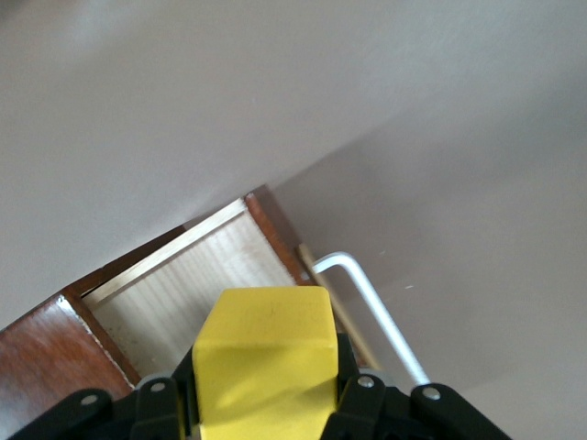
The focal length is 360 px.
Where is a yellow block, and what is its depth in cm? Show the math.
Pixel: (266, 357)
Endpoints: (193, 363), (337, 363)
Span in the image = 337 - 193 = 144 px
Real span ≈ 4.9 cm
Depth = focal length × real span / span in the image = 360 × 4.9 / 144 = 12.3 cm
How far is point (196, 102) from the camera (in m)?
0.422
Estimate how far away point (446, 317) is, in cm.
43.7
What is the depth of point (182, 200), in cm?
45.2
